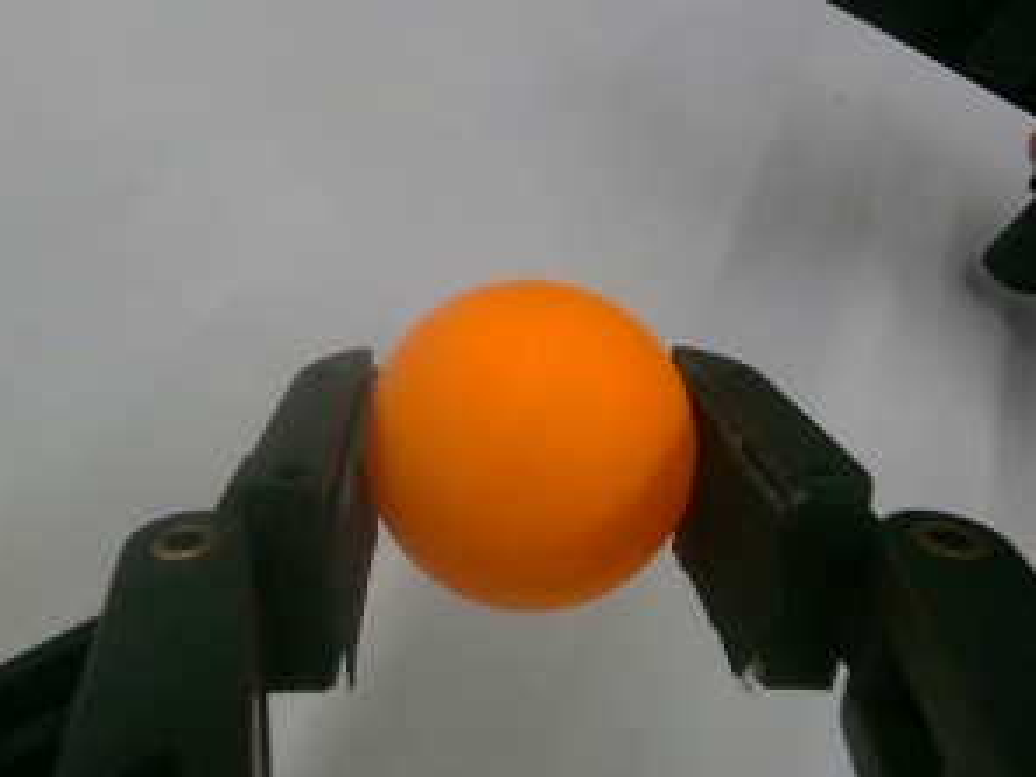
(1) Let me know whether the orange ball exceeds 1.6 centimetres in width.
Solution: Yes.
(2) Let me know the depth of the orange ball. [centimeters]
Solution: 7.0
